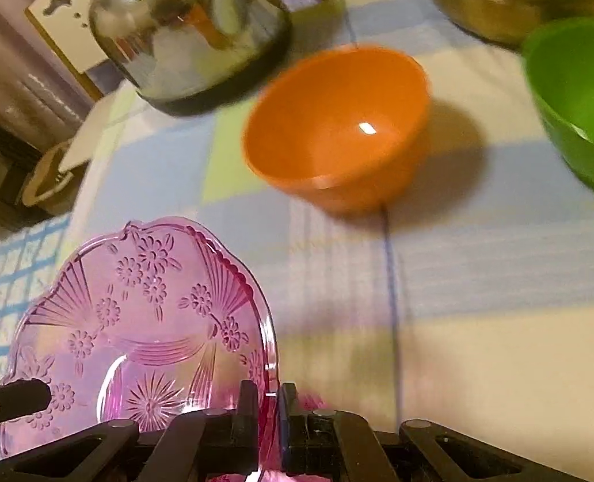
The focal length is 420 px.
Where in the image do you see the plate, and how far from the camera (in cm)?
(147, 330), 19.9 cm

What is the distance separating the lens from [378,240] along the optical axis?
32.1 centimetres

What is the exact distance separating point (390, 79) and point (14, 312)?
106.3 centimetres

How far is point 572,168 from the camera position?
10.52 inches

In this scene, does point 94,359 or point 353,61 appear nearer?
point 94,359

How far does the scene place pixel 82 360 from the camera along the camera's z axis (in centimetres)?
19.9

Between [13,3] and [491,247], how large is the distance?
5.867ft

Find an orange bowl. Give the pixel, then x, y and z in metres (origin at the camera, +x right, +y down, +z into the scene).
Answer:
(337, 123), at (0.036, -0.103, 0.367)

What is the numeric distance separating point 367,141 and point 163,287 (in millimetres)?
229

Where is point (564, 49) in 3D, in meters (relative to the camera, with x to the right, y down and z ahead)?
(0.213, -0.158, 0.269)

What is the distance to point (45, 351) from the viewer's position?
0.195 metres

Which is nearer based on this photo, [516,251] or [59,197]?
[516,251]

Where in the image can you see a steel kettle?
(187, 14)

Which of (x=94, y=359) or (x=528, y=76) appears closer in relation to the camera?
(x=94, y=359)

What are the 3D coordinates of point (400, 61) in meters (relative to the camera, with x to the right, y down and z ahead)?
(0.080, -0.138, 0.303)

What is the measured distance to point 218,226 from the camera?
39.3 cm

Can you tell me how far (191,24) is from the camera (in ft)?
1.357

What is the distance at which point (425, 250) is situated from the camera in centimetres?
30.0

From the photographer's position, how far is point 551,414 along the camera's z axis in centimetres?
20.6

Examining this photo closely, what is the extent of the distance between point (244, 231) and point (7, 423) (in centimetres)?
25.1
